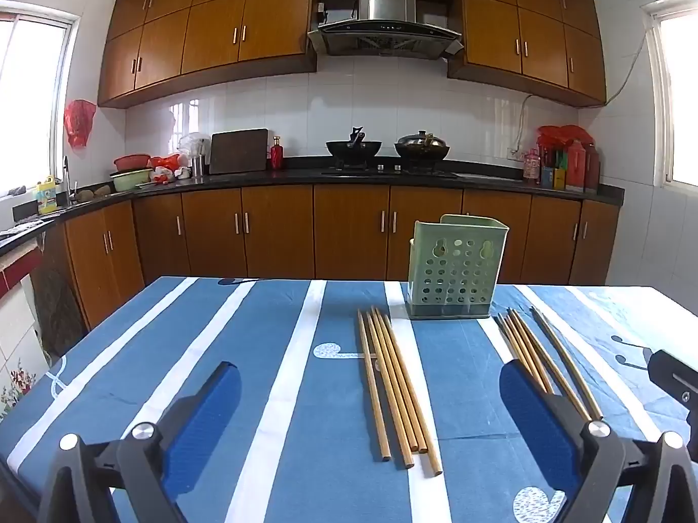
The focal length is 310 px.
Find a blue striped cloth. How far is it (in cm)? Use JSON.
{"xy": [295, 505], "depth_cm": 17.7}
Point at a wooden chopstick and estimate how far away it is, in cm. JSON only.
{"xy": [363, 333], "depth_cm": 40.2}
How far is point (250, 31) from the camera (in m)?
1.288
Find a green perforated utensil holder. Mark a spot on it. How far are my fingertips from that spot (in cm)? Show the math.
Where the fingertips would meet: at (371, 360), depth: about 13.1 cm
Green perforated utensil holder: at (456, 255), depth: about 41.4 cm
Forward = object depth - fingertip depth = 41.4 - 13.1 = 28.3 cm
Right of the fingertips: about 11.4 cm
Down from the fingertips: about -6.6 cm
Straight-line distance = sqrt(forward^2 + right^2 + down^2) = sqrt(28.3^2 + 11.4^2 + (-6.6)^2) = 31.2 cm
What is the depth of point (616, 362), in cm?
32.7
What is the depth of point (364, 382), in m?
0.318
